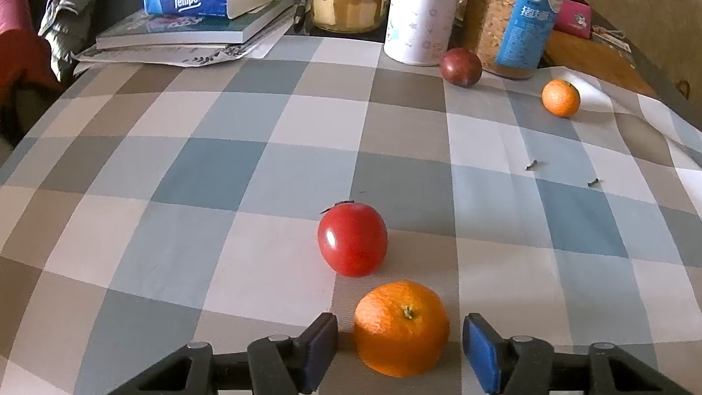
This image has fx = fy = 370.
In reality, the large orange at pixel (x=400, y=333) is 3.9 centimetres wide.
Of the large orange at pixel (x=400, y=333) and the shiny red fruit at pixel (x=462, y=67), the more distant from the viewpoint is the shiny red fruit.
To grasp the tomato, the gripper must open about 3.4 centimetres.
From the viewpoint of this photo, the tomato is 17.3 centimetres away.
